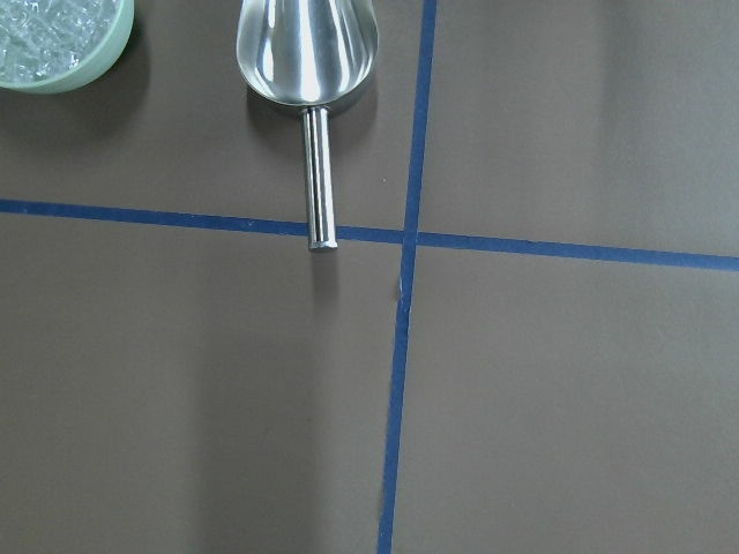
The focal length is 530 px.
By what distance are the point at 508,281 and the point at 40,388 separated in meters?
0.352

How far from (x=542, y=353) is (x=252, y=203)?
23.9cm

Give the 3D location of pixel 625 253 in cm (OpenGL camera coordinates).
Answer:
(18.5, 1.6, -38.9)

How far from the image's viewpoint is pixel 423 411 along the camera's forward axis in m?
0.387

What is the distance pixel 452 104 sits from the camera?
1.297 feet

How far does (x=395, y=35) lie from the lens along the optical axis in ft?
1.305

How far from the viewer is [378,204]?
39.3 cm

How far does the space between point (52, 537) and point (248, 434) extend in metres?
0.162

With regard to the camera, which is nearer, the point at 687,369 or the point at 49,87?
the point at 49,87

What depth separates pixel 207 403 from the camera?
1.279ft

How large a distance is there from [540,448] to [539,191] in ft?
0.613

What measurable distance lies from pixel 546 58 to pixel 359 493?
0.347m

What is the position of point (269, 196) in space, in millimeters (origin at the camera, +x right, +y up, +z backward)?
(-75, 58, -395)

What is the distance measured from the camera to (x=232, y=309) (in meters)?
0.392

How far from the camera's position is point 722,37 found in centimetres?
39.4

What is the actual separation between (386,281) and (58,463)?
27.5cm

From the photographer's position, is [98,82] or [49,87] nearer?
[49,87]

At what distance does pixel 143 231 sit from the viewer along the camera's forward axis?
396mm

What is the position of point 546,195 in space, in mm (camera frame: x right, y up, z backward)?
(129, 58, -392)

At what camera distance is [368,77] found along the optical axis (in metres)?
0.362
